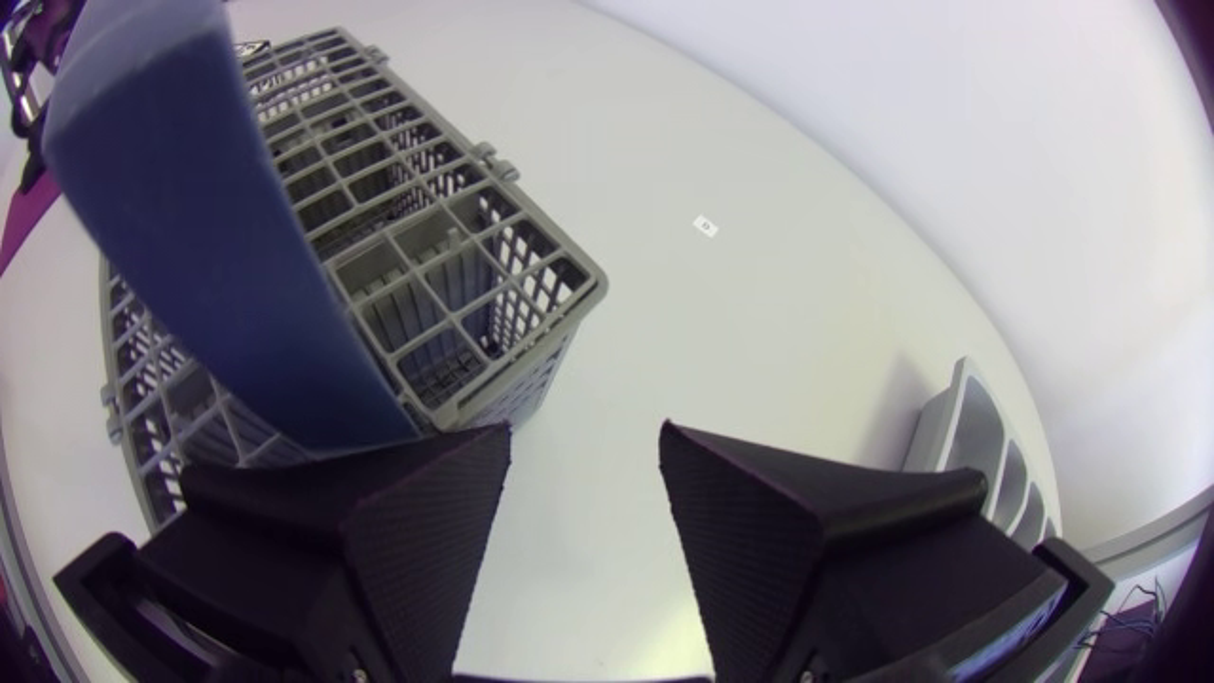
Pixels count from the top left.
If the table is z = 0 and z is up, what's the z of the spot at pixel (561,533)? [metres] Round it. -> 0.00
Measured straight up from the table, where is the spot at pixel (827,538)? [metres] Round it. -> 0.17
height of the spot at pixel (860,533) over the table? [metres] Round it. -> 0.17
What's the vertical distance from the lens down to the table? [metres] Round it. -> 0.22
